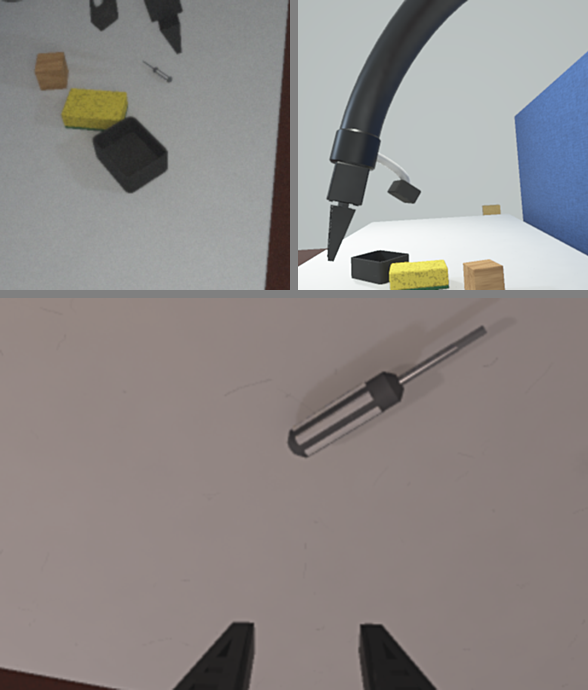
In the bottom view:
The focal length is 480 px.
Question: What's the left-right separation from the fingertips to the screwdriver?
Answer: Something like 0.019 m right.

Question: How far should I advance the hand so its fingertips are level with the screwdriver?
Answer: It's 0.058 m.

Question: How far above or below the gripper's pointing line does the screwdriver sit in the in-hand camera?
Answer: 0.048 m up in the wrist view.

